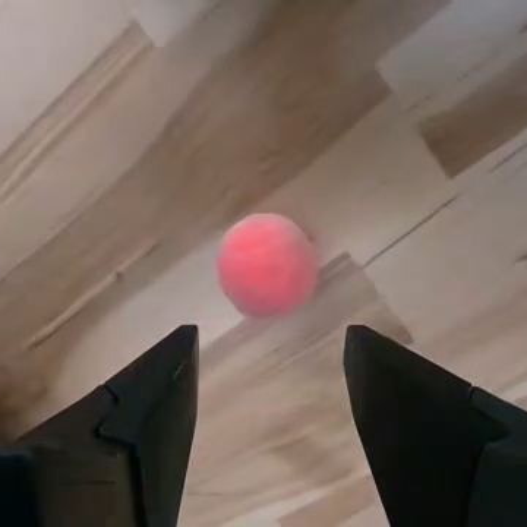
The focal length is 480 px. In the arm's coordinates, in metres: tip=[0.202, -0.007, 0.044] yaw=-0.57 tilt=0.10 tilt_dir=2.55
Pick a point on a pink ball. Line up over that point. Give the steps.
Pink ball: at (265, 264)
Spot straight below the gripper: (284, 266)
Offset right in the picture ≈ -0.006 m
Offset up in the picture ≈ 0.001 m
Picture right, in the arm's axes = (cos(yaw), sin(yaw)) = (cos(-0.57), sin(-0.57)) = (0.842, -0.540)
Picture up, in the arm's axes = (-sin(yaw), cos(yaw)) = (0.540, 0.842)
Move = offset right × picture right + offset up × picture up = -0.006 × (0.842, -0.540) + 0.001 × (0.540, 0.842) = (-0.005, 0.004) m
Target = tip + move = (0.202, -0.007) + (-0.005, 0.004) = (0.197, -0.003) m
Length of the move = √((-0.005)² + 0.004²) = 0.006 m
Lined up before the move (within 0.02 m)? 0.006 < 0.02, so yes
